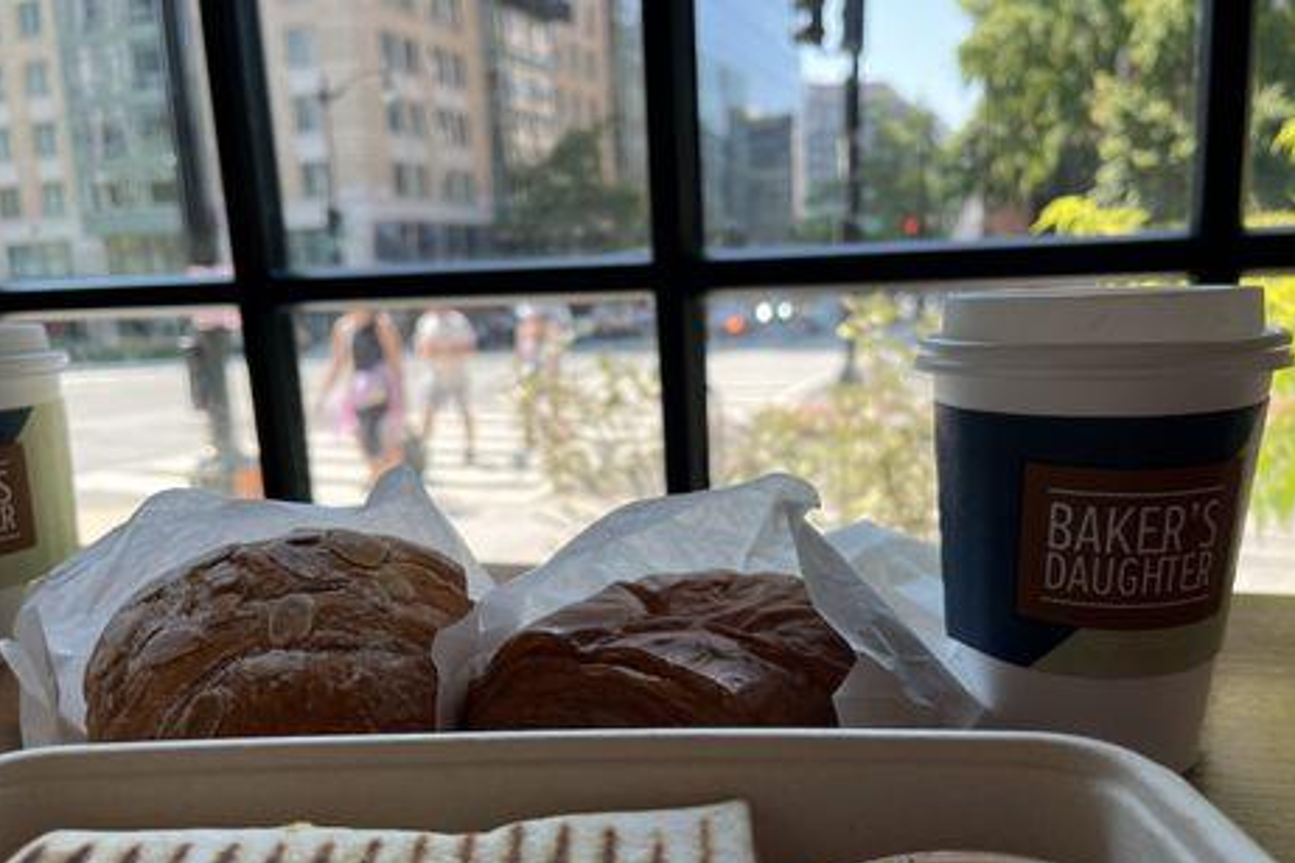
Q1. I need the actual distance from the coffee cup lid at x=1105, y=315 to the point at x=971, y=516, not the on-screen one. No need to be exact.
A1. Approx. 60 mm

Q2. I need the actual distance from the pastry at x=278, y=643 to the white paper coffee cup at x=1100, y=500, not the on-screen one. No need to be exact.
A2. Approx. 208 mm

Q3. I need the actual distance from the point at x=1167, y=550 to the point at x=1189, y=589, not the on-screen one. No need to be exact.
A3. Approx. 12 mm

